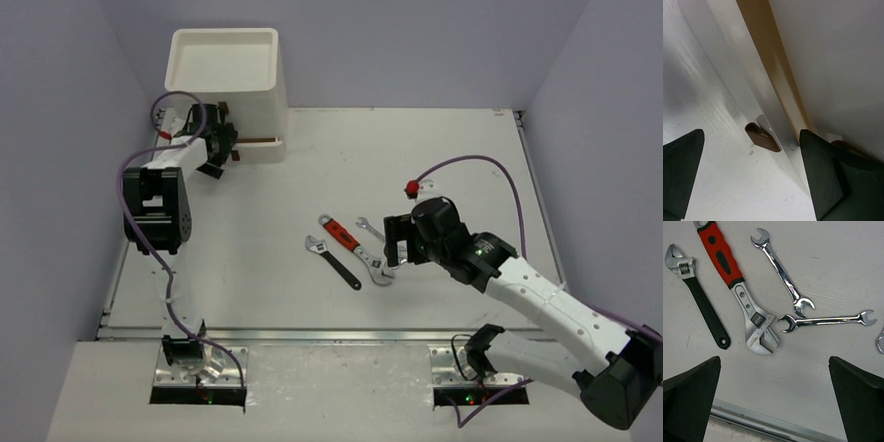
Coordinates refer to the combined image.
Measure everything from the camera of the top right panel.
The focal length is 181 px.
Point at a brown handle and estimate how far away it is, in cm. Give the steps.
Position in the image: (761, 137)
Endpoints: (746, 125), (778, 152)
Size in the image = √((778 - 746)² + (152 - 125)²) = 42 px
Real size ≈ 3.8 cm
Depth = focal length × real size / size in the image = 181 × 3.8 / 42 = 16.4 cm
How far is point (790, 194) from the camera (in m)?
0.295
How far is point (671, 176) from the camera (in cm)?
9.5
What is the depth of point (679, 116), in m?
0.162
